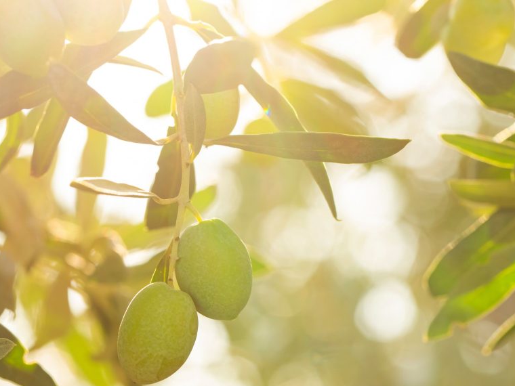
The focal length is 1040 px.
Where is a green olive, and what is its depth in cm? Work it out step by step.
Pixel: (156, 334)
Edge pixels: (138, 383), (172, 288)
Span in pixels = √((172 - 138)² + (383 - 288)²) = 101 px
Physical span ≈ 2.3 cm
Distance = focal length × physical span / span in pixels = 1040 × 2.3 / 101 = 23.7 cm
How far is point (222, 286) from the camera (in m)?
0.247
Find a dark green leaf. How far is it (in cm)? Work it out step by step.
Pixel: (316, 146)
Edge pixels: (206, 142), (408, 143)
Span in pixels = √((408 - 206)² + (143 - 142)²) = 202 px
Physical span ≈ 5.0 cm
Distance = focal length × physical span / span in pixels = 1040 × 5.0 / 202 = 25.7 cm
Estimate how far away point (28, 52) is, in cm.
25.1
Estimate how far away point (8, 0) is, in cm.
25.1
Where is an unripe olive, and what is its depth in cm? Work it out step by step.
Pixel: (215, 269)
Edge pixels: (200, 222), (228, 319)
Span in pixels = √((228 - 200)² + (319 - 222)²) = 101 px
Physical span ≈ 2.4 cm
Distance = focal length × physical span / span in pixels = 1040 × 2.4 / 101 = 24.7 cm
